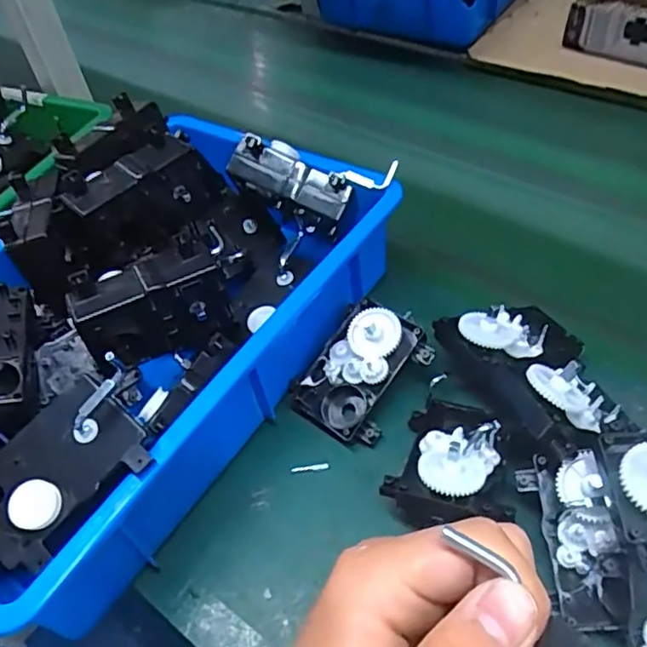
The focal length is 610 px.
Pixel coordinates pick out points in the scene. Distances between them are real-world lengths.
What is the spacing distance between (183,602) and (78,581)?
3.02 inches

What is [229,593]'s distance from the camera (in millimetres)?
396

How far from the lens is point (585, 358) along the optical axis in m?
0.475

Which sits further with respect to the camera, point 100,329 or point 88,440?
point 100,329

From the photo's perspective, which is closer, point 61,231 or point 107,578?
point 107,578

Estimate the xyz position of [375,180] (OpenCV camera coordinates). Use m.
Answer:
(0.043, -0.117, 0.505)

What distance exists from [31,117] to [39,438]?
456mm

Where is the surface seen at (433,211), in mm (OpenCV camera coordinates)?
(108, -109, 595)

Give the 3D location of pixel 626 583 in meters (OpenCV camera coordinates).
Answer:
(0.166, 0.142, 0.328)

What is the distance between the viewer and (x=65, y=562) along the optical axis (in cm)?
32.1

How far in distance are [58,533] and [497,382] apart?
0.917 ft

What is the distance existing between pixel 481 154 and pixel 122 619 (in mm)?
994

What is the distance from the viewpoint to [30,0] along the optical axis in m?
0.784

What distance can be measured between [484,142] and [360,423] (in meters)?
0.408

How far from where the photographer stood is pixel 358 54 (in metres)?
0.884

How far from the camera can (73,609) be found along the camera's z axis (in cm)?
35.6

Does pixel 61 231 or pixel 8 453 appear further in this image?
pixel 61 231

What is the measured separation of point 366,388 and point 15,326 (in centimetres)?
25.5

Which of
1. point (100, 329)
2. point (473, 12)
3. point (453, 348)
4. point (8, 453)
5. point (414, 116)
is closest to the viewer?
point (8, 453)

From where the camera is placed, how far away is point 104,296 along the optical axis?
40.6 centimetres

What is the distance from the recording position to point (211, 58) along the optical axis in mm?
946

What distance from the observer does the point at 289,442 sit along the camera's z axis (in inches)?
17.89

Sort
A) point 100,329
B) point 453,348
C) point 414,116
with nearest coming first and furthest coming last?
point 100,329, point 453,348, point 414,116
